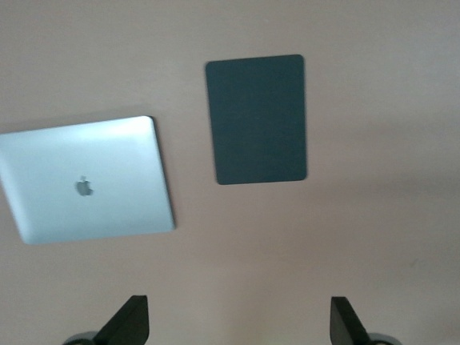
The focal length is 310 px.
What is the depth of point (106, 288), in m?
0.634
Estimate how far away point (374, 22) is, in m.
0.483
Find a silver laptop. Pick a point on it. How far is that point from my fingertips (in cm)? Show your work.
Where the fingertips would meet: at (239, 312), depth ≈ 16.4 cm
Silver laptop: at (81, 182), depth ≈ 56.3 cm
Ahead = object depth - fingertip depth = 56.3 - 16.4 = 39.9 cm
Right of the fingertips ≈ -31.4 cm
Down from the fingertips ≈ -8.7 cm
Total distance = √(ahead² + right² + down²) = √(39.9² + (-31.4)² + (-8.7)²) = 51.5 cm
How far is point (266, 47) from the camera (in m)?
0.498
